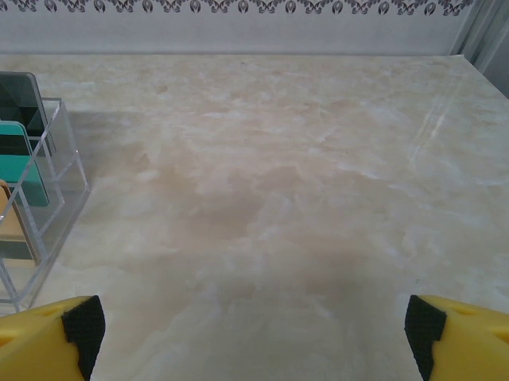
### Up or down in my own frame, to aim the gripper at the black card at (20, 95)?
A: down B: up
B

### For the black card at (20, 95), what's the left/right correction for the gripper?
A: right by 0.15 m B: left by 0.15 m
B

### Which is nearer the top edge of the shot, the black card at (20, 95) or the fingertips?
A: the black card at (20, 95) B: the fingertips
A

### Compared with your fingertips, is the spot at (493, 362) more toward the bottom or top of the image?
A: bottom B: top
A

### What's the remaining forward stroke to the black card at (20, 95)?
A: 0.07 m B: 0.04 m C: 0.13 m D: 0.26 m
C

